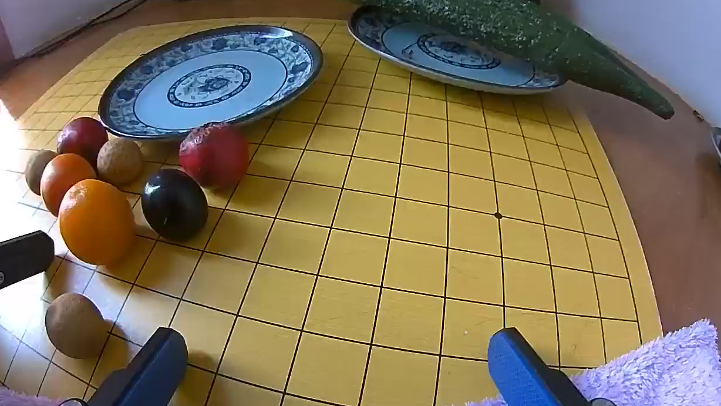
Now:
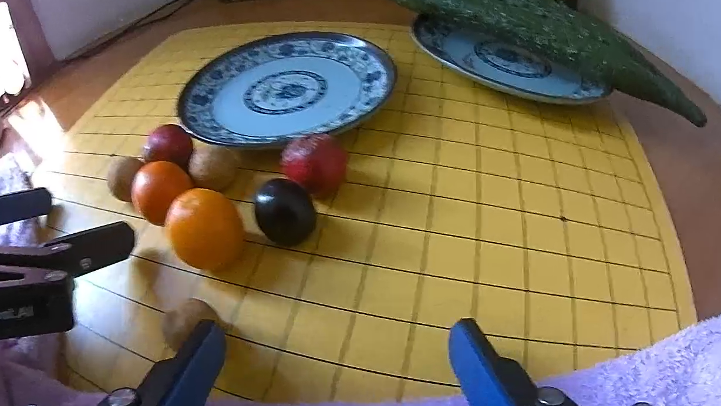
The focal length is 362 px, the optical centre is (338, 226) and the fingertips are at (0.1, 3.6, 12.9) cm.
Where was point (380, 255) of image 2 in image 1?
[275, 254]
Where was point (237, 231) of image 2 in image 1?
[127, 225]
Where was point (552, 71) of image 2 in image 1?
[500, 63]
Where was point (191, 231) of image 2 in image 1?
[76, 222]
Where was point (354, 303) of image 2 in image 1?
[239, 305]
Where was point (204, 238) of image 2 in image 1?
[90, 230]
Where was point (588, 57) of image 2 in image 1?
[538, 45]
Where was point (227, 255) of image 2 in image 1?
[115, 249]
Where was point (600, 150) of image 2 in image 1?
[549, 142]
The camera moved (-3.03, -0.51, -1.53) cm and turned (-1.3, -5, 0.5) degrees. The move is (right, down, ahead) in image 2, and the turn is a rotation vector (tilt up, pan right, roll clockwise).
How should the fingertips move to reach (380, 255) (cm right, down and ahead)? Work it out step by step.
In image 1: (275, 254)
Lens distortion: small
With the camera's turn undone = (275, 254) rotated by (1.3, 5, -0.5) degrees = (307, 246)
Parallax in x = 307 - 380 = -73 px
Pixels from centre = 307 - 338 = -31 px
Depth = (focal length * move right - pixels from centre * move ahead) / parallax = (362 * (-3.03) - (-31) * (-1.53)) / (-73) = (-1096.86 - 47.43) / (-73) = -1144.29 / (-73) = 15.7 cm
Right of the camera = (x - centre x) * depth / focal length = (380 - 338) * 15.7 / 362 = 1.8 cm
Down from the camera = (y - centre y) * depth / focal length = (255 - 226) * 15.7 / 362 = 1.3 cm
From the fingertips = (right, down, depth) - fingertips = (1.8, 1.3, 15.7) - (0.1, 3.6, 12.9) = (1.7, -2.3, 2.8) cm
Between the fingers? no
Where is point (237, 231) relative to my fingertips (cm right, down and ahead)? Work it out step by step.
In image 1: (127, 225)
Lens distortion: too large to triangulate
Depth ~ 14.2 cm
Right of the camera = (x - centre x) * depth / focal length = (237 - 338) * 14.2 / 362 = -4.0 cm
Down from the camera = (y - centre y) * depth / focal length = (231 - 226) * 14.2 / 362 = 0.2 cm
From the fingertips = (right, down, depth) - fingertips = (-4.0, 0.2, 14.2) - (0.1, 3.6, 12.9) = (-4.1, -3.4, 1.3) cm
Between the fingers? no
